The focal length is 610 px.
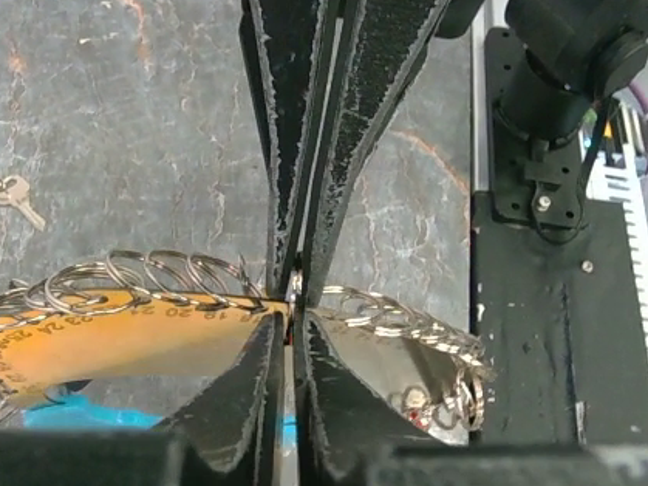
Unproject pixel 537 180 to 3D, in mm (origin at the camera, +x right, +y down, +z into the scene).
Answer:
(155, -46, 449)

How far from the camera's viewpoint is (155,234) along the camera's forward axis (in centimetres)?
41.0

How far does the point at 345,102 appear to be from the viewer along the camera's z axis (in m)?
0.12

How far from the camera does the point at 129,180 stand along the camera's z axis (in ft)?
1.41

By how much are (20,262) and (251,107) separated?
0.20 meters

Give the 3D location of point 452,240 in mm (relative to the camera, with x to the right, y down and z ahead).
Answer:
(90, -2, 434)

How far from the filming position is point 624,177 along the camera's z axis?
480 mm

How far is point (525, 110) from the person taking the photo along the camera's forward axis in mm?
456

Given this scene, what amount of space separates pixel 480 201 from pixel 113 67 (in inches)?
12.04

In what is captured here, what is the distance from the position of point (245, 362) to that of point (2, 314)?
68 mm

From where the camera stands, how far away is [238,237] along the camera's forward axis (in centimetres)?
41.6

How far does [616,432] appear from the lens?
375 millimetres

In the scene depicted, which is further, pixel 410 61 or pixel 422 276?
pixel 422 276

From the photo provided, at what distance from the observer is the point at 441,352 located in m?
0.17

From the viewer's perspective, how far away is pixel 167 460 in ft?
0.11

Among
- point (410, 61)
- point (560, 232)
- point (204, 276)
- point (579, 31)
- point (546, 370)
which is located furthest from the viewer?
point (560, 232)

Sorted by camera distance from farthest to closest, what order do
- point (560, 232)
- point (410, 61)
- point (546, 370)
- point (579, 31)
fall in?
point (560, 232), point (546, 370), point (579, 31), point (410, 61)

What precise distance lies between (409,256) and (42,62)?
32.7 cm

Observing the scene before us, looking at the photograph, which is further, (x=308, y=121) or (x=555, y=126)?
(x=555, y=126)

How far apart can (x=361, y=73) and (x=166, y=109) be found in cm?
38.0

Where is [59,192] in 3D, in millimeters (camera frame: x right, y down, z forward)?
(-186, -35, 418)

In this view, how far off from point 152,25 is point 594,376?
43.2 centimetres
